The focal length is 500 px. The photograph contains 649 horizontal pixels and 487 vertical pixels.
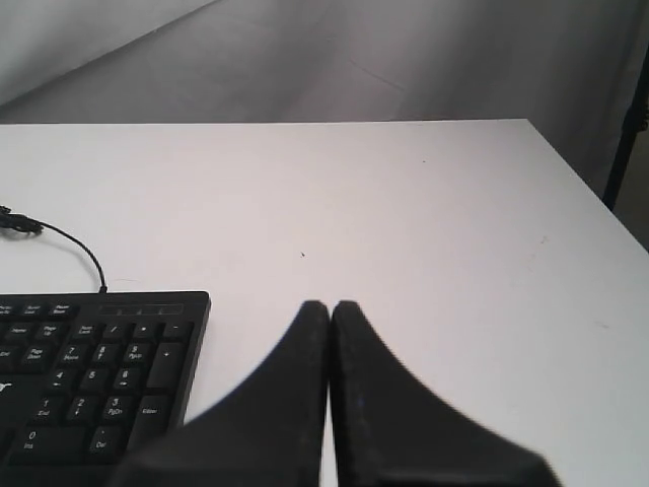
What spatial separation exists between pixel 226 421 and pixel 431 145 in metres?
0.59

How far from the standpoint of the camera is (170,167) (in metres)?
0.58

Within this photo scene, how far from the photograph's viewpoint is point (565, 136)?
0.96m

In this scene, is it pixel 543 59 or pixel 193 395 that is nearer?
pixel 193 395

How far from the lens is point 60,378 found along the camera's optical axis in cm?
29.8

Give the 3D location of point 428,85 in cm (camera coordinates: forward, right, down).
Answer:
(88.2, 18.4, -24.3)

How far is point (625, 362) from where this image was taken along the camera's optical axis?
338 millimetres

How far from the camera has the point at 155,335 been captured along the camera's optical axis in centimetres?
32.6

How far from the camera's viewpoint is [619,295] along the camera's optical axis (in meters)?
0.39

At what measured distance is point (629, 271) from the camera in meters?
0.42

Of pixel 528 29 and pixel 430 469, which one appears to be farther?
pixel 528 29

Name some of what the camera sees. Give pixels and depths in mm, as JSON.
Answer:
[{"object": "dark stand", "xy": [626, 142], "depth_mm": 966}]

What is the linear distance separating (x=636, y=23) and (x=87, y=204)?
0.89 metres

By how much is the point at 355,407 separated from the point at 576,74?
0.97 meters

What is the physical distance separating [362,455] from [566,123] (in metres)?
1.02

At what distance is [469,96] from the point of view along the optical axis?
2.949 feet

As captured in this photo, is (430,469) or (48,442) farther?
(48,442)

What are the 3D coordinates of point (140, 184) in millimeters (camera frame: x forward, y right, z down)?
(545, -199, -43)
